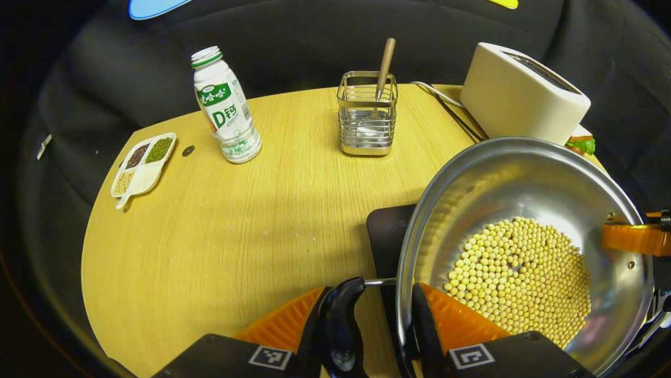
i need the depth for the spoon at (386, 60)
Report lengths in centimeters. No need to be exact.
28
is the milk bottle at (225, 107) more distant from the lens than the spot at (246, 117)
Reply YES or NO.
NO.
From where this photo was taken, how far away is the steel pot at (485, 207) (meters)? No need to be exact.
0.18
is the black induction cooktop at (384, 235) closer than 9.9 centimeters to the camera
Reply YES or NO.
NO.
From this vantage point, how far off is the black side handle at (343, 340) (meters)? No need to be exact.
0.09
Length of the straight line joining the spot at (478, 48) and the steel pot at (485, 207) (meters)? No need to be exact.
0.33
